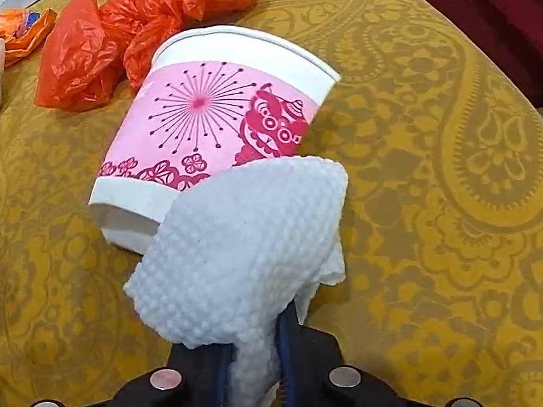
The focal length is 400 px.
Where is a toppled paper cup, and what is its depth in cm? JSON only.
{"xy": [216, 123], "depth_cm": 13.1}
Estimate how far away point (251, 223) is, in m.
0.103
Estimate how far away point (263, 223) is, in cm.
10.3
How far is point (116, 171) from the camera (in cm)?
13.1
